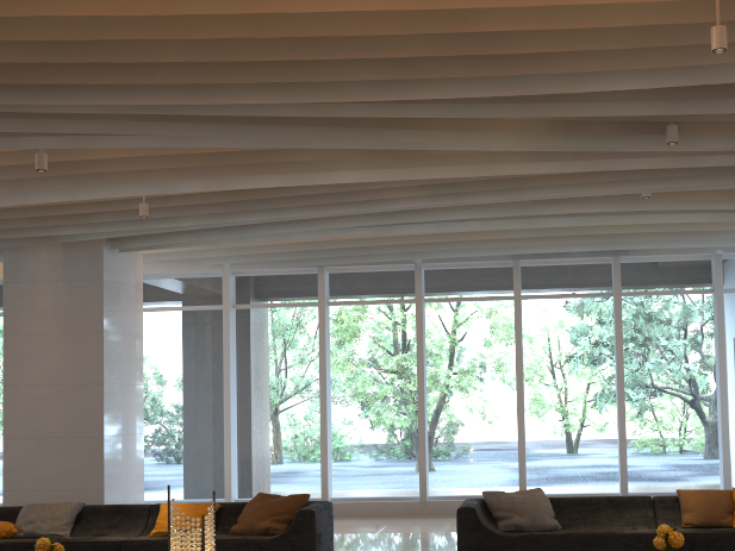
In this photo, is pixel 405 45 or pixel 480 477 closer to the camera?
pixel 405 45

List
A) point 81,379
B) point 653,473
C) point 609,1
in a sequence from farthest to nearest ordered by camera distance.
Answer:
point 653,473 → point 81,379 → point 609,1

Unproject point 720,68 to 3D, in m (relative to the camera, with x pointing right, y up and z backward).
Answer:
(2.19, 1.29, -6.50)

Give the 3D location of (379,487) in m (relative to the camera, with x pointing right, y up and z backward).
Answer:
(0.17, -2.98, -14.76)

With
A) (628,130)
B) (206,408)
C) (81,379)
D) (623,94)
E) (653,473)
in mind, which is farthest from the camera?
(206,408)

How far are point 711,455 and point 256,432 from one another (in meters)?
6.38

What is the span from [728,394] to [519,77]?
8.84 m

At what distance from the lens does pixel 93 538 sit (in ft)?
33.9

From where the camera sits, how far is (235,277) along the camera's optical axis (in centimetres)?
1545

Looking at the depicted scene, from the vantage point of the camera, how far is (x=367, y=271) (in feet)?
49.7

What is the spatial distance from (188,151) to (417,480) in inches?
276

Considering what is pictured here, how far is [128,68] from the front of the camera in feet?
22.3

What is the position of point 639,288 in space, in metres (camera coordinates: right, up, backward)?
(3.78, -0.18, -14.47)

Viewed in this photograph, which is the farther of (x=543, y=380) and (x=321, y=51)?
(x=543, y=380)

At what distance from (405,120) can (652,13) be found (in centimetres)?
223

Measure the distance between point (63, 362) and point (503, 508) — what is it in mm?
5826

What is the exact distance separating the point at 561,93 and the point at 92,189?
476 cm

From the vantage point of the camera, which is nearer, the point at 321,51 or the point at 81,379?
the point at 321,51

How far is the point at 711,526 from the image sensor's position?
9.61 metres

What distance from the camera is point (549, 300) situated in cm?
1466

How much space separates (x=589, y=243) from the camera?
13.8 metres

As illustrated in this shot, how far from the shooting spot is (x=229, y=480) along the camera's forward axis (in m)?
14.9

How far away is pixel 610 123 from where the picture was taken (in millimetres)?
8049
